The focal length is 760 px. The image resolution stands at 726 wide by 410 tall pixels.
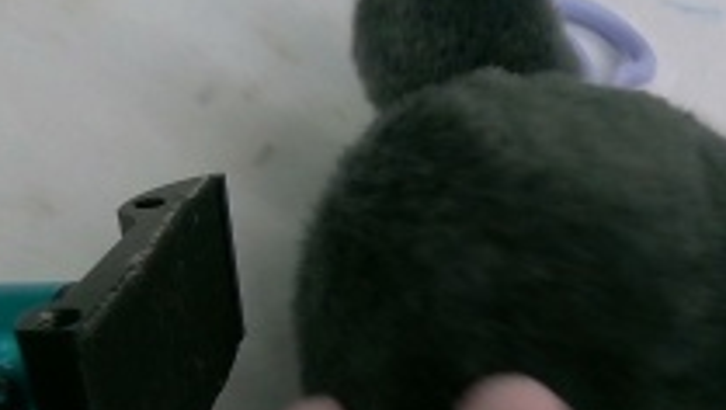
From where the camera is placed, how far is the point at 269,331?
4.45 inches

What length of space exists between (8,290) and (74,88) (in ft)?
0.173

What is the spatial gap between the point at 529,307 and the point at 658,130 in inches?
0.85

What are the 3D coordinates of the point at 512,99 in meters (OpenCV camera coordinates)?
(0.015, -0.010, 0.073)

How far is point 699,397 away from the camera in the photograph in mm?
67

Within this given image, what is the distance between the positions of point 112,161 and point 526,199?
0.076 metres

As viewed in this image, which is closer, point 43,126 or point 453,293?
point 453,293

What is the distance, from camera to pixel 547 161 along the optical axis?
0.250ft

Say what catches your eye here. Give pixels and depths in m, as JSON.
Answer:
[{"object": "dark grey plush toy", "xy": [547, 279], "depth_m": 0.074}]

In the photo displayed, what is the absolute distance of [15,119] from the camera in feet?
0.415

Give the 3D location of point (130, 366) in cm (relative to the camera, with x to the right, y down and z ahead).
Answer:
(-2.3, 1.6, 7.7)

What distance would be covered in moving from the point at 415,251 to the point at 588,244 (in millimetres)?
18

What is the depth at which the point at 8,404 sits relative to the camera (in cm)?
7.9

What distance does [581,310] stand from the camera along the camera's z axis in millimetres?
74

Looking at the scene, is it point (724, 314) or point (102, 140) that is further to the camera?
point (102, 140)

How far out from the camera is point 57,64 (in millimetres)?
132

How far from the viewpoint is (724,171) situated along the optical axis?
2.91 inches

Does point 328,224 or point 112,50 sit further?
point 112,50
